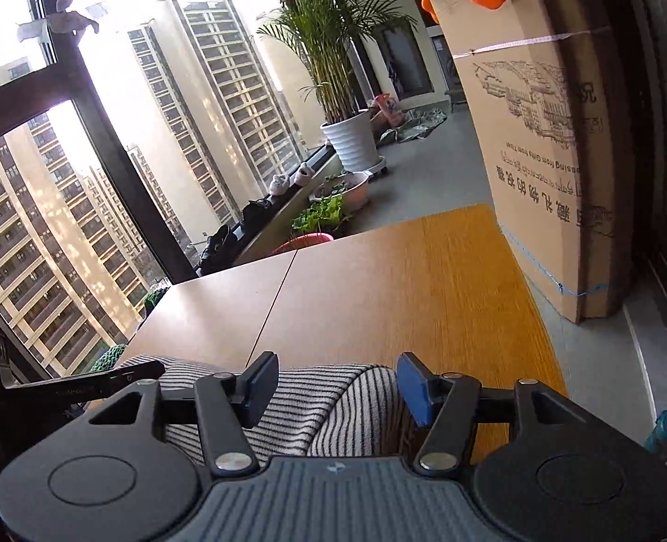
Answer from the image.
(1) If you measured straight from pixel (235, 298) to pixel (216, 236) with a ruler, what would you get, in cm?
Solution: 104.0 centimeters
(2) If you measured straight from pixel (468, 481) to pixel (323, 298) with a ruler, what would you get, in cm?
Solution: 32.8 centimeters
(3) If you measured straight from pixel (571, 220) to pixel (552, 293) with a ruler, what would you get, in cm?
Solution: 26.7 centimeters
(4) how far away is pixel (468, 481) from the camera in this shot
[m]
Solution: 0.052 meters
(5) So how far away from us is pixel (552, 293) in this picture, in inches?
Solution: 31.9 inches
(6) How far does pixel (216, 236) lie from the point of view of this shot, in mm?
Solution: 1415 millimeters
